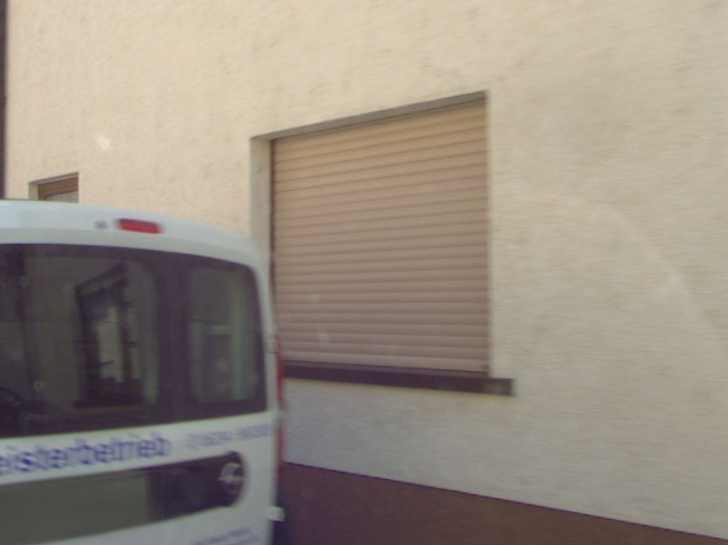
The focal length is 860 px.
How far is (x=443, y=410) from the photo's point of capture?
14.4 ft

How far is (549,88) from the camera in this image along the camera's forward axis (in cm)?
414

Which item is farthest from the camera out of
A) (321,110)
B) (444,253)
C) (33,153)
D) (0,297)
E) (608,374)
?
(33,153)

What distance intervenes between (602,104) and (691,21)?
44cm

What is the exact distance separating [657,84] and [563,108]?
0.38m

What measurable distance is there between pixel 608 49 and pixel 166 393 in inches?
94.6

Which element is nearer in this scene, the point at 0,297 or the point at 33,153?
the point at 0,297

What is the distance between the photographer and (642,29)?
3910 millimetres

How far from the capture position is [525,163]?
4199 millimetres

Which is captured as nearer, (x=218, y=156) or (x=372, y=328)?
(x=372, y=328)

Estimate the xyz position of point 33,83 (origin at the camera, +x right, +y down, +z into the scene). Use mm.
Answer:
(-2715, -1511, 6799)

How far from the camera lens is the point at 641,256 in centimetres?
387

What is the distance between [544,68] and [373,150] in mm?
1086

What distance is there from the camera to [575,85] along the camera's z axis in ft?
13.4

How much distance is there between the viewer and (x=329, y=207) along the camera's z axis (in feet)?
16.6

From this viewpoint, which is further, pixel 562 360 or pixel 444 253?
pixel 444 253

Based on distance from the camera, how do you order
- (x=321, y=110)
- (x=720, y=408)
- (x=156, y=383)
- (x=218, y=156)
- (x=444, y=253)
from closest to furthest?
(x=156, y=383), (x=720, y=408), (x=444, y=253), (x=321, y=110), (x=218, y=156)

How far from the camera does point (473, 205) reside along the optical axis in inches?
178

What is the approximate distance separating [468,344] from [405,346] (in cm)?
37

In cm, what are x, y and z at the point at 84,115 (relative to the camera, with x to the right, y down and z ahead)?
(-210, -115, 632)

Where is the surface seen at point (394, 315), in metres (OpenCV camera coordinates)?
(0.15, 0.22, 4.77)

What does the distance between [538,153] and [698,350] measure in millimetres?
1063

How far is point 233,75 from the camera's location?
533 cm
